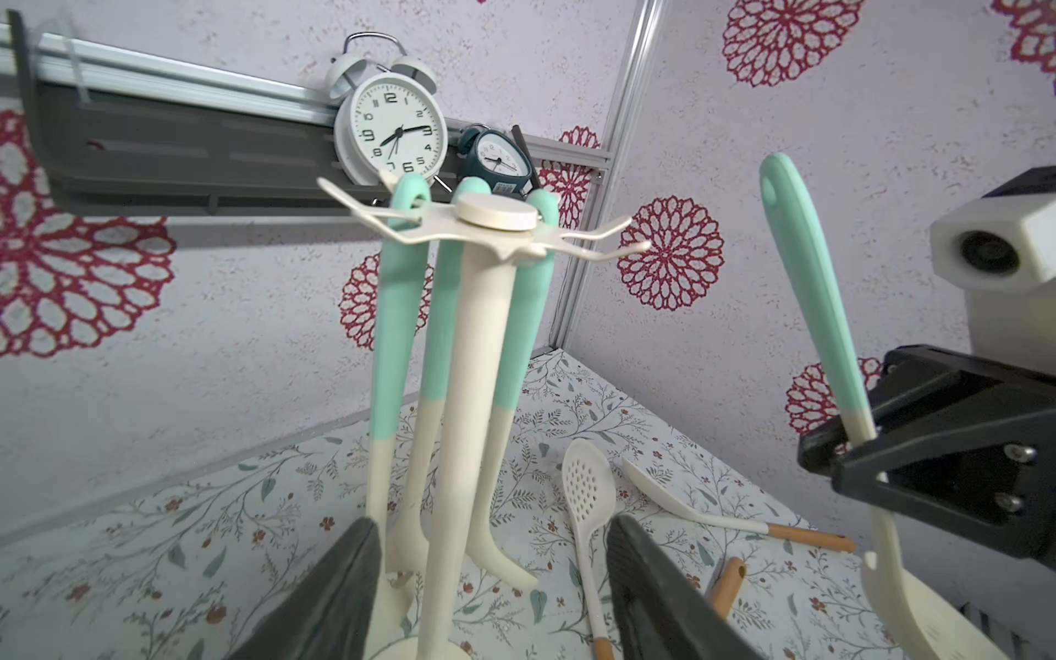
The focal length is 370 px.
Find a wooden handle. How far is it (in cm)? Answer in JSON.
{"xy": [808, 537], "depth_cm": 54.3}
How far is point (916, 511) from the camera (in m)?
0.148
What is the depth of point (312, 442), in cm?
52.9
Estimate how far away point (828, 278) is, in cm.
13.9
